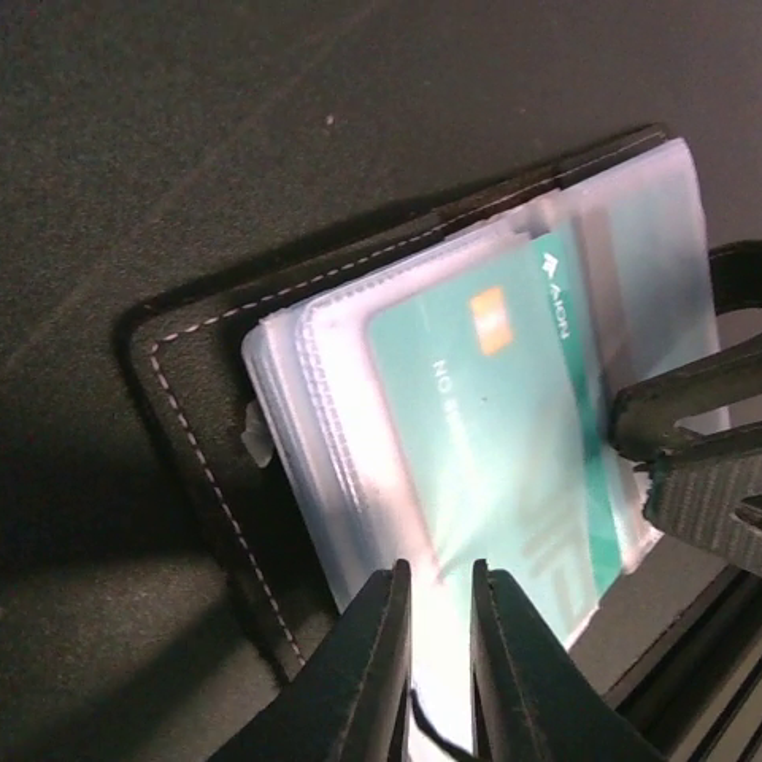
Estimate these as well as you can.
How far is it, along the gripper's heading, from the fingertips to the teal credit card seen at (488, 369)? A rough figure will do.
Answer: 3 centimeters
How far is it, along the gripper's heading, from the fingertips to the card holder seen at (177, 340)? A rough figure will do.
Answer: 1 centimeter
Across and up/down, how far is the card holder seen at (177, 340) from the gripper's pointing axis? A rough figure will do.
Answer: Left 4 centimeters and up 4 centimeters
